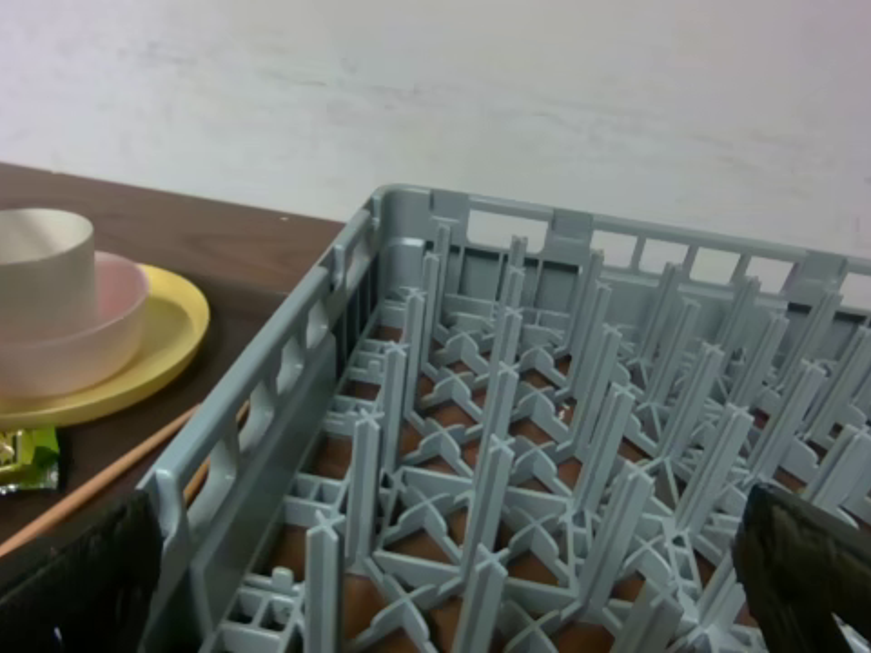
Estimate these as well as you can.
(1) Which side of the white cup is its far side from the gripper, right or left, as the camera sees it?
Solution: Left.
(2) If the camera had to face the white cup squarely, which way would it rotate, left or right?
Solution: Left.
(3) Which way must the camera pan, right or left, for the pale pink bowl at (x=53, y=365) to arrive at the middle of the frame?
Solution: Left.
